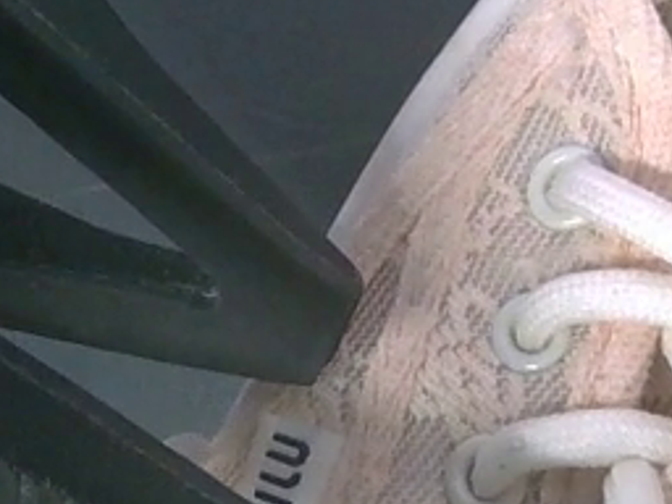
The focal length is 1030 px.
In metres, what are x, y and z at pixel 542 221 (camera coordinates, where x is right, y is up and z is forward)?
(0.021, 0.003, 0.105)

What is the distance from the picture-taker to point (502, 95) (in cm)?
11.1

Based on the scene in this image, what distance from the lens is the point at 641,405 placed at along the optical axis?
0.095 m

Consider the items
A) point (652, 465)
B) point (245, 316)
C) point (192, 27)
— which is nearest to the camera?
point (652, 465)

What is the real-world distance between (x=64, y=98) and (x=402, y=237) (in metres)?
0.039

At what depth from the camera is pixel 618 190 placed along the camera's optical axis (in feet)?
0.318

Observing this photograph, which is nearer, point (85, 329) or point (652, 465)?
point (652, 465)

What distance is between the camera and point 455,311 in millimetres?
106

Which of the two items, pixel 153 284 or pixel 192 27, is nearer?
pixel 153 284

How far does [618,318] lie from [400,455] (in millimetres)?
26

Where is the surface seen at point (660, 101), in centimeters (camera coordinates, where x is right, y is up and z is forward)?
(3.1, 1.5, 10.0)

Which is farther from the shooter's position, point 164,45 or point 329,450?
point 164,45

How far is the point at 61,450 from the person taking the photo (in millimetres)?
76

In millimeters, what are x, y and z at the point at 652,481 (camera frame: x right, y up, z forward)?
(27, -19, 86)

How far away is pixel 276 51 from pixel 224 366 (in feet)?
0.302

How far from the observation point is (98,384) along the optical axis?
200mm

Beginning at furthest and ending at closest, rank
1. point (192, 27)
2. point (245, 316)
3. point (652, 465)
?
point (192, 27)
point (245, 316)
point (652, 465)

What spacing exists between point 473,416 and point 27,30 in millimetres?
56

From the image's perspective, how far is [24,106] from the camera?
101 mm

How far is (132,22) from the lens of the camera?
0.705 feet

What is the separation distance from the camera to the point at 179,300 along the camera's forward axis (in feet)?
0.367

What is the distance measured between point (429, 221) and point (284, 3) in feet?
0.307

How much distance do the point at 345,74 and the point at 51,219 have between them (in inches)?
2.89
